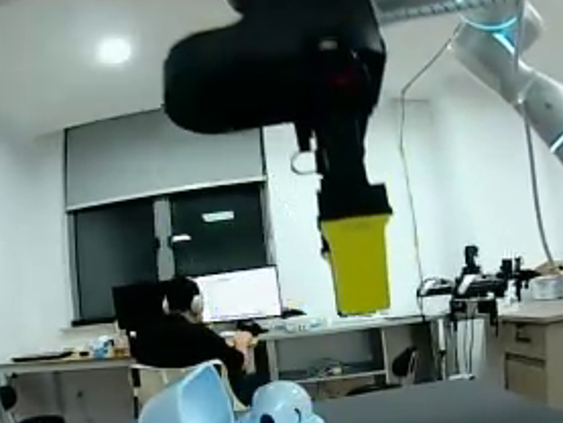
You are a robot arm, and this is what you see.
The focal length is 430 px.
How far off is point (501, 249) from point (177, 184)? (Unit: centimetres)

235.0 centimetres

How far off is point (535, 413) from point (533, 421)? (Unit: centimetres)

3.5 centimetres

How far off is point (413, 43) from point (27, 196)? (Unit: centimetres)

293.2 centimetres

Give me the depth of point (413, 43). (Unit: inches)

100.6 inches

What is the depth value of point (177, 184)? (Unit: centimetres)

304.4 centimetres

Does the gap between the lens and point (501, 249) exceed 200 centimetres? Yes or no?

yes

